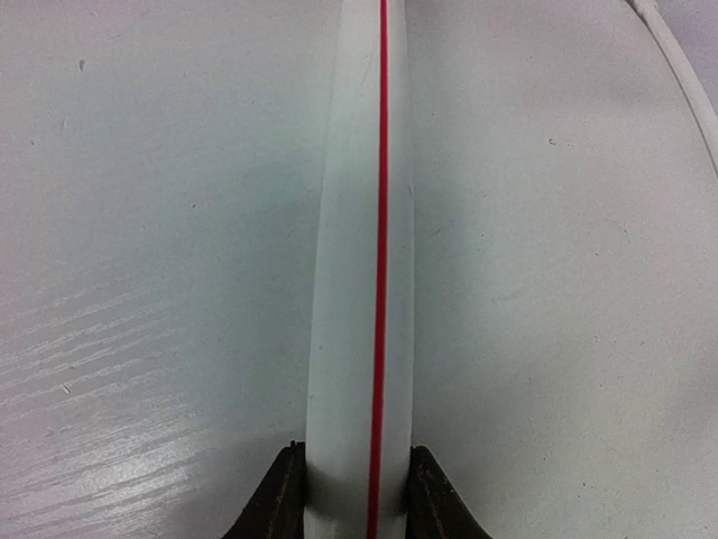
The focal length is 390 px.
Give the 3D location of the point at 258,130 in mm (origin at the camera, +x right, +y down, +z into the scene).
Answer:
(-30, -46, 119)

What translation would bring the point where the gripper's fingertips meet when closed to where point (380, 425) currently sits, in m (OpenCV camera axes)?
(0.006, -0.011, 0.001)

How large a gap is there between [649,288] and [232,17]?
22.9cm

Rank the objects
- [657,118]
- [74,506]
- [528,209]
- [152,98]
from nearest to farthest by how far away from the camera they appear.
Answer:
[74,506] < [152,98] < [528,209] < [657,118]

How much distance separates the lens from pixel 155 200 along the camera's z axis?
10.3cm

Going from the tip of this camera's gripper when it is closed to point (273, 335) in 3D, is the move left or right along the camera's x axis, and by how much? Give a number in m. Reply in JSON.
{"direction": "left", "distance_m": 0.023}

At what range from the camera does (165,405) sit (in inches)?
3.52

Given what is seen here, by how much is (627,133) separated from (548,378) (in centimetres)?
17.4

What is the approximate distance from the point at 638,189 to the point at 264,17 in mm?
211

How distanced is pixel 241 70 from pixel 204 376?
4.11 inches

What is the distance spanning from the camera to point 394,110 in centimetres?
12.1

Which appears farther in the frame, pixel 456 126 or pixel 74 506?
pixel 456 126

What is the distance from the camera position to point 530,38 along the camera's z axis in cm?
18.2

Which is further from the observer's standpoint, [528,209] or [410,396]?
[528,209]

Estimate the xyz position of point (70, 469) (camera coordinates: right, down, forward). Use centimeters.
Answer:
(-7.6, 5.4, 7.6)

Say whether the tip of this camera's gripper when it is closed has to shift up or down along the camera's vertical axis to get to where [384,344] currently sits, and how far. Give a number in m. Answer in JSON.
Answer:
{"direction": "up", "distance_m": 0.031}

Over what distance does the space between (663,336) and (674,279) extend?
40mm

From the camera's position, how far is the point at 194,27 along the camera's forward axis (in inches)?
4.88

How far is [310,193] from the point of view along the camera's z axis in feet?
0.384

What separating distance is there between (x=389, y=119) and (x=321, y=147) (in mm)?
24

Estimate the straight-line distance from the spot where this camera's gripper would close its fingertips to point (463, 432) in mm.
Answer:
35

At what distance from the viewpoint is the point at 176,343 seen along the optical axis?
9.5 cm

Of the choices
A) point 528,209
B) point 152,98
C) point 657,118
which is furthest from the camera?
point 657,118

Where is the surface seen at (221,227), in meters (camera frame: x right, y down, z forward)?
(-0.037, -0.012, 0.107)

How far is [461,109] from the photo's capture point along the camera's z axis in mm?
146

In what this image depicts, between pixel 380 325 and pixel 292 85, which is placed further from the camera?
pixel 292 85

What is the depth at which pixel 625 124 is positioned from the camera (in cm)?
19.0
